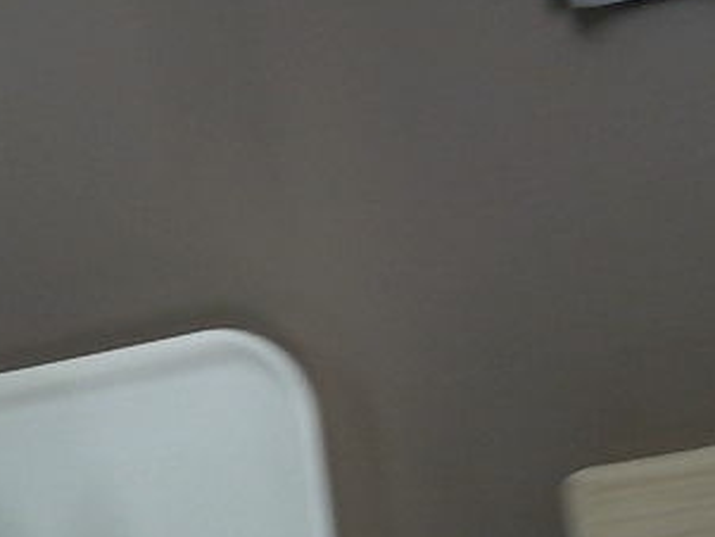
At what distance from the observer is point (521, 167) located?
342 millimetres

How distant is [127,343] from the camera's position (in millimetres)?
393

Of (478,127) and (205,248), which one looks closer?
(478,127)

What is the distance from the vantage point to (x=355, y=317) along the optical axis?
362 mm

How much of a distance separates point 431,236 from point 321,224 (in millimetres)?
38

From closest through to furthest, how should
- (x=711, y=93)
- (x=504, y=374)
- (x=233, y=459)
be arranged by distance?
(x=711, y=93) < (x=504, y=374) < (x=233, y=459)

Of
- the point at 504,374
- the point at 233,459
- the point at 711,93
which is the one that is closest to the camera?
the point at 711,93

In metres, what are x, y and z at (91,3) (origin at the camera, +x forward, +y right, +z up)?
(0.402, -0.096, 0.096)

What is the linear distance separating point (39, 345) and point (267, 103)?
121 mm

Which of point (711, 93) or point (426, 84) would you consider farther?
point (426, 84)

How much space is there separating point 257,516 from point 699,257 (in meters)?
0.166

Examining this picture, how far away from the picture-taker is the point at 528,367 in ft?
1.118

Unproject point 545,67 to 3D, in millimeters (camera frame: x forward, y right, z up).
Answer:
(340, 59, 63)

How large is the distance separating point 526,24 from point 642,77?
0.135 ft

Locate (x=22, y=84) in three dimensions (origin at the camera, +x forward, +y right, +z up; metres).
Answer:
(0.411, -0.122, 0.068)

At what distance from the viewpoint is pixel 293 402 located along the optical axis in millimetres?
366

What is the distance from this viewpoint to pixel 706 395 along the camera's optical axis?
32.6cm

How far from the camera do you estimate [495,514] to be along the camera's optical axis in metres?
0.344

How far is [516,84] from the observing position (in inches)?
13.51

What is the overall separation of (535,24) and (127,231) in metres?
0.160

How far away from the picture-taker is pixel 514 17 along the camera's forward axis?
0.344 m

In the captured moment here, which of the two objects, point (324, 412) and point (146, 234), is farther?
point (146, 234)

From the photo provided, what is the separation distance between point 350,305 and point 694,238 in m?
0.112
